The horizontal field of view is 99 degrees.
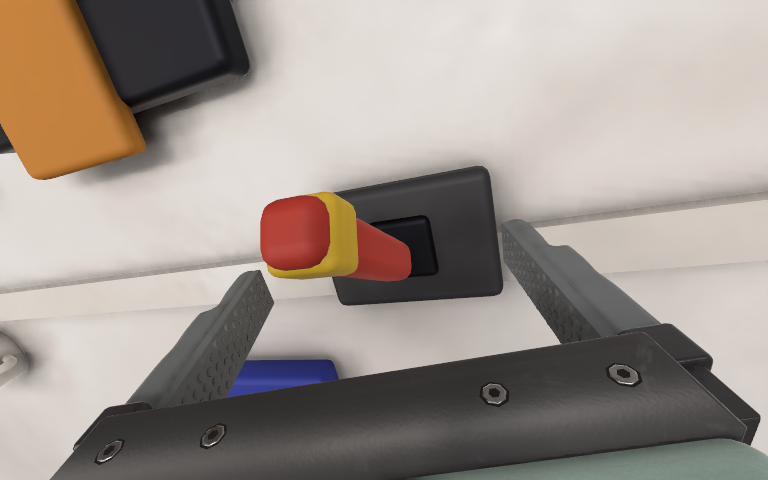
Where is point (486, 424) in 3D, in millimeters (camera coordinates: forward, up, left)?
(50, -28, -16)

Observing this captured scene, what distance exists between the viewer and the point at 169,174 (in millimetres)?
313

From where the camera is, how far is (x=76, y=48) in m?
0.236

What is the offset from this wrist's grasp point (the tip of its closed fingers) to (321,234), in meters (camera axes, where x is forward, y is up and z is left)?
(-0.043, 0.013, 0.019)

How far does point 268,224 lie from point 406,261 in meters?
0.112

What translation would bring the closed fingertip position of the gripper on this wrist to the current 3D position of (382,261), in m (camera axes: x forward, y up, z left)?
(0.011, 0.001, -0.001)

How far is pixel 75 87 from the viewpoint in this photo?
9.75 inches

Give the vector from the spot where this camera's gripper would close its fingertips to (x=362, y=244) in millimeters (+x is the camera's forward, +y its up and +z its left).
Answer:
(-12, 10, 8)

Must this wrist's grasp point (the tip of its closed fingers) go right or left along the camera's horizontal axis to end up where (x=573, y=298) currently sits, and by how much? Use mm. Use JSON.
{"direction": "right", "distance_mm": 54}

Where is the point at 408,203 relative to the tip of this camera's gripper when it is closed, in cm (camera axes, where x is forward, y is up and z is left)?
(8.6, 3.8, -1.9)

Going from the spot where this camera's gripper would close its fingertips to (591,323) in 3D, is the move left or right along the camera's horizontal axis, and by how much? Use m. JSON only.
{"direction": "right", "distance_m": 0.053}

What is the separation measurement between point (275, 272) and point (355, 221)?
0.118ft

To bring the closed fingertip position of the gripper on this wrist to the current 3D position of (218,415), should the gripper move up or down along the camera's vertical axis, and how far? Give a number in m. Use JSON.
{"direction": "down", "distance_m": 0.022}

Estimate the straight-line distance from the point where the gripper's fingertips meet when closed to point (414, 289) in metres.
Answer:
0.117

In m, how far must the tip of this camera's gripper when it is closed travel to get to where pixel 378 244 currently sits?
0.012

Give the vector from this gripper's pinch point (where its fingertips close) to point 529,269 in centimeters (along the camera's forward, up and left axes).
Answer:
(-3.4, 0.1, -5.4)

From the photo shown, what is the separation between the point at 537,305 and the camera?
0.376 feet

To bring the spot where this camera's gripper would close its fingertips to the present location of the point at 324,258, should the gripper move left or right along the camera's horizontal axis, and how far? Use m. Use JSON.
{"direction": "left", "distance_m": 0.019}

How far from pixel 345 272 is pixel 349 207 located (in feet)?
0.083

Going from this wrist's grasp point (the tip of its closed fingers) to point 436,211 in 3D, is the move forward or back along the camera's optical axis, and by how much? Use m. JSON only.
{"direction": "forward", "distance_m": 0.083}
